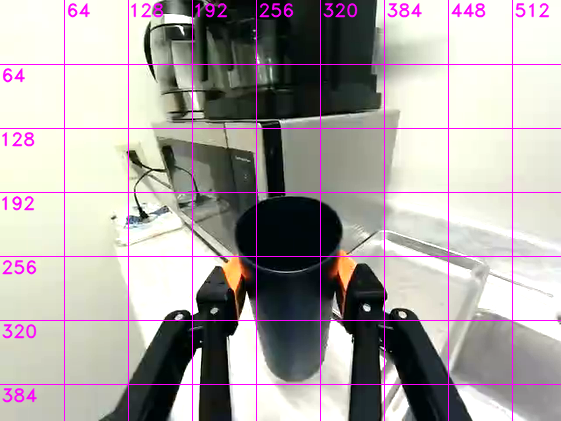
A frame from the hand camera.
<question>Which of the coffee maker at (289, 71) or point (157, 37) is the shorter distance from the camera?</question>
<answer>coffee maker at (289, 71)</answer>
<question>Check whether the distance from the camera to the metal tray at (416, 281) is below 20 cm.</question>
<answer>no</answer>
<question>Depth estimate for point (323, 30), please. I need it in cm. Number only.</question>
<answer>31.7</answer>
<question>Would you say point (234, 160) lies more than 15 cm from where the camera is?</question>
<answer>yes</answer>
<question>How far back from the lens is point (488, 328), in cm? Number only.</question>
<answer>35.4</answer>
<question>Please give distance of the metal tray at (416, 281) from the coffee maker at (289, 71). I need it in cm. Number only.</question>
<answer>48.0</answer>
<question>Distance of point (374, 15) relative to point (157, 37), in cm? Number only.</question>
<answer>44.6</answer>
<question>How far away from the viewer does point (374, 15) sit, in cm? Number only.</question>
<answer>33.5</answer>
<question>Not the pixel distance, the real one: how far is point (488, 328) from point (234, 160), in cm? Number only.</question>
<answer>51.0</answer>
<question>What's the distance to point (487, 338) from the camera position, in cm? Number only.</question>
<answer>35.8</answer>
